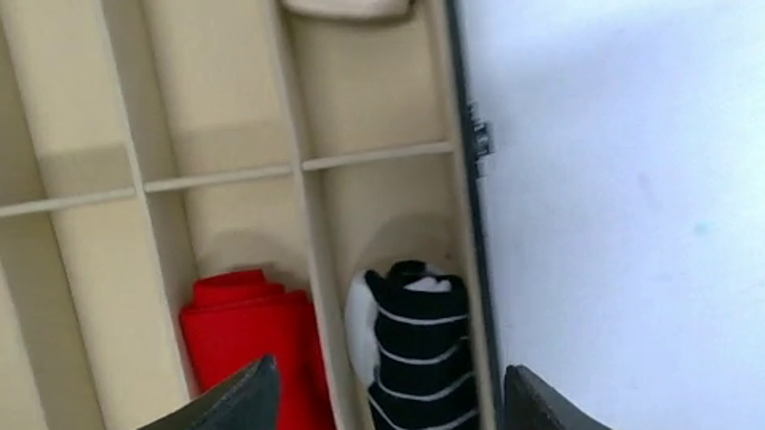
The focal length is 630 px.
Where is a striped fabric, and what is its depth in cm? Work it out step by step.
Position in the image: (422, 394)
Opposite edges: (377, 367), (471, 362)
Apparent size = √((471 − 377)² + (367 − 362)²) = 94 px
Physical size ≈ 3.7 cm
Depth = focal length × physical size ÷ apparent size = 630 × 3.7 ÷ 94 = 24.8 cm
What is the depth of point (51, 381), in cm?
25.3
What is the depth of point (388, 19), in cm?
25.4
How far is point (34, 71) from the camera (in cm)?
25.1
